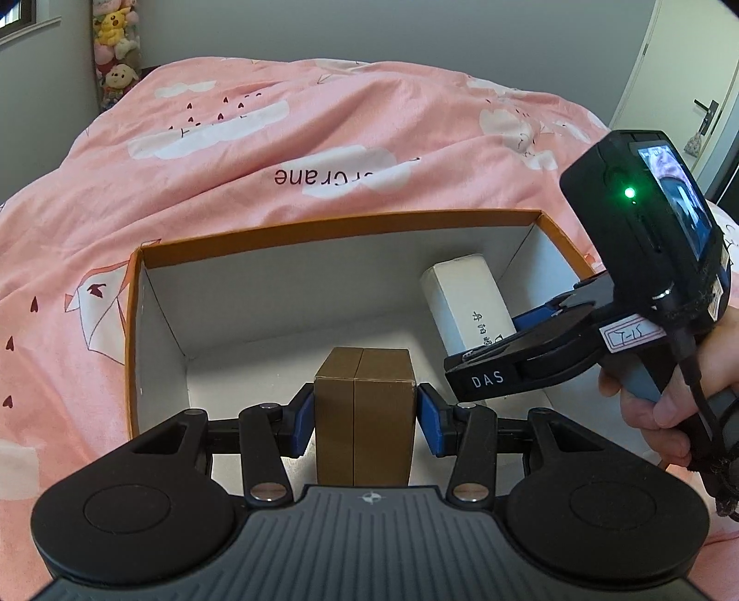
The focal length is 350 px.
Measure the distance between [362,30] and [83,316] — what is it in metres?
1.648

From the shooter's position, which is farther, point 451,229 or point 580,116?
point 580,116

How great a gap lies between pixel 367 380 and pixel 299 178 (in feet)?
0.860

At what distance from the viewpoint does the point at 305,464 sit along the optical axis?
0.185 meters

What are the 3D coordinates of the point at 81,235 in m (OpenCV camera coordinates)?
(-0.261, -0.067, 0.224)

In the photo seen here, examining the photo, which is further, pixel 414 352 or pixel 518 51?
pixel 518 51

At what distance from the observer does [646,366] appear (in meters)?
0.120

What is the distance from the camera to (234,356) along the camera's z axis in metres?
0.225

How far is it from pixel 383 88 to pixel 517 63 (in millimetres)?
1582

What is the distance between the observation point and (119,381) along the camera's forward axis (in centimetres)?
17.5

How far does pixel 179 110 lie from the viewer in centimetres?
43.3

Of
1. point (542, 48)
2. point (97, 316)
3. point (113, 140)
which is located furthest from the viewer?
point (542, 48)

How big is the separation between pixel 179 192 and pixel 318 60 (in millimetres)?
556

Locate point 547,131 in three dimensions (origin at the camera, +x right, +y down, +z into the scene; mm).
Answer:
(406, -410, 640)

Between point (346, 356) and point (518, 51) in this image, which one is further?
point (518, 51)

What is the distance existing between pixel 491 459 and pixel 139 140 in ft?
1.491

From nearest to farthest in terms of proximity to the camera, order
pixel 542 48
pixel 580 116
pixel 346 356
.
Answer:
pixel 346 356
pixel 580 116
pixel 542 48

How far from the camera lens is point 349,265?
207 millimetres

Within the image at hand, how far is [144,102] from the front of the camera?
0.441 m

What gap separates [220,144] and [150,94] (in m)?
0.389

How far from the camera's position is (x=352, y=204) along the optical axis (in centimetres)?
31.4

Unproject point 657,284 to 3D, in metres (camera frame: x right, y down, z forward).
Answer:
(0.105, -0.009, 0.094)

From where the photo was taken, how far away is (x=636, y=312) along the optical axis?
0.106 m
